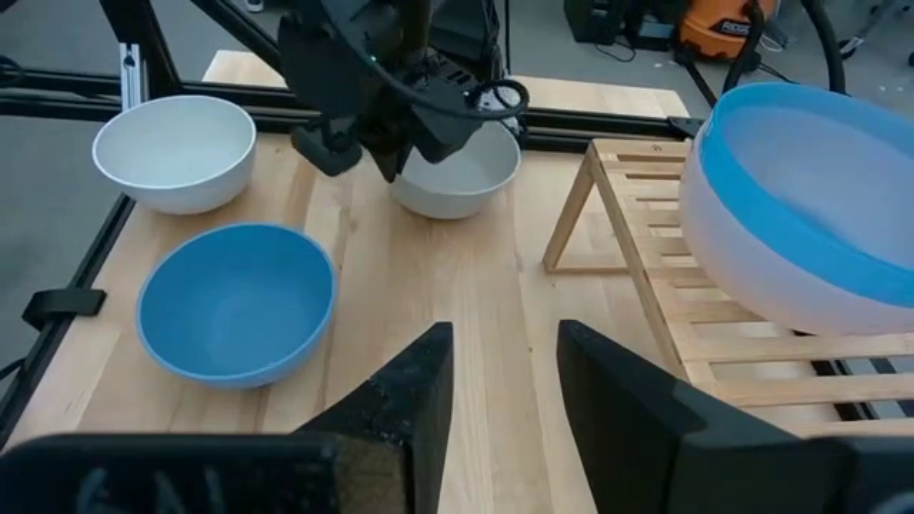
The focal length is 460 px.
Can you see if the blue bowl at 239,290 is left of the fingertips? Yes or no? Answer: Yes.
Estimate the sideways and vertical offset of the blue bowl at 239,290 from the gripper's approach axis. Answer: Left 216 mm, down 121 mm.
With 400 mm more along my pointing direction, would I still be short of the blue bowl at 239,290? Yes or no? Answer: No.
